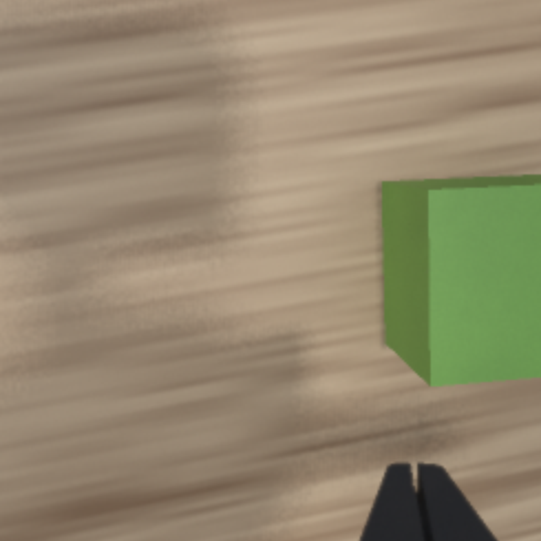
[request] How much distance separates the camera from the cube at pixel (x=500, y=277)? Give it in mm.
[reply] I'd estimate 160 mm.
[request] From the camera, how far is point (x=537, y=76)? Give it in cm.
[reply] Around 19.4 cm.
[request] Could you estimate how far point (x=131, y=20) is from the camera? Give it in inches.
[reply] It's roughly 7.2 in from the lens.
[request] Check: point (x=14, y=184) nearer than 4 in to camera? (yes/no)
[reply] no
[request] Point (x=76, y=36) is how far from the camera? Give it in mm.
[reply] 183 mm, roughly.
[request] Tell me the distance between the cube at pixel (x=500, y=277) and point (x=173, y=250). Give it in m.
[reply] Somewhere around 0.072 m.
